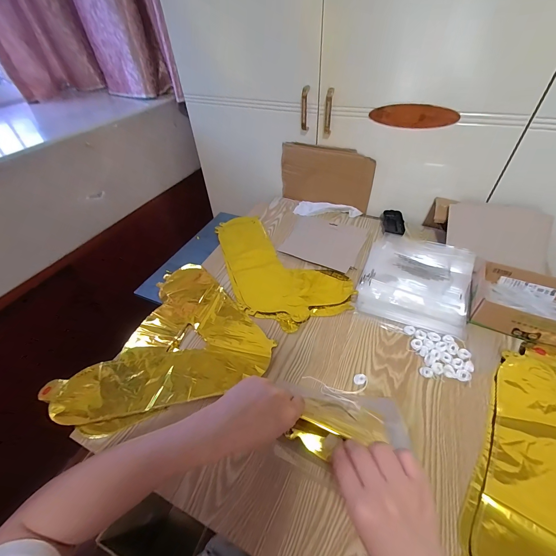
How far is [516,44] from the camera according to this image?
1.750 feet

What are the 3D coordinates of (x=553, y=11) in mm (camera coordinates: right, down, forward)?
(491, -474, 489)

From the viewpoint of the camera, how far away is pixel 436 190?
768mm

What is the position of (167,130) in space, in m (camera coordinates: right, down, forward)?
(-0.421, -0.561, 1.047)

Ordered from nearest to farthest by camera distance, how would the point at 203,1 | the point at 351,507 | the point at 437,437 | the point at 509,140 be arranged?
the point at 351,507 → the point at 437,437 → the point at 509,140 → the point at 203,1

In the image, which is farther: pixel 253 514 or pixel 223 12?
pixel 223 12

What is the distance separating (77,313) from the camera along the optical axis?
33.98 inches

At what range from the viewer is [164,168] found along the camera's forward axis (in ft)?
3.526

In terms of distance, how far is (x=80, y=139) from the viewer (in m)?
0.784

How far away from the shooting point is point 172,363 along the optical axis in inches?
20.55

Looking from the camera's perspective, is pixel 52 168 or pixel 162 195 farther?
pixel 162 195

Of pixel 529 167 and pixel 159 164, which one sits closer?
pixel 529 167

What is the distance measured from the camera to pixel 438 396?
1.512 ft

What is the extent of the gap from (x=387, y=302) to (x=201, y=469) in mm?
457

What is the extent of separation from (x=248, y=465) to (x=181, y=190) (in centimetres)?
104.7

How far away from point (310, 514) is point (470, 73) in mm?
857

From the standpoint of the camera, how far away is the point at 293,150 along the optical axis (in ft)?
2.667

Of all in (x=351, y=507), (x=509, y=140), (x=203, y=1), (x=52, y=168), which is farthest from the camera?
(x=203, y=1)

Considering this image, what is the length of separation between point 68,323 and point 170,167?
66.2 cm

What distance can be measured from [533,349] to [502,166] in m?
0.435

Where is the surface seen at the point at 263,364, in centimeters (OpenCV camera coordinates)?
(-2.6, 16.0, 50.7)

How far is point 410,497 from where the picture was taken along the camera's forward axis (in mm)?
232

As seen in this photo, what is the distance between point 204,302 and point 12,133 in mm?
1881
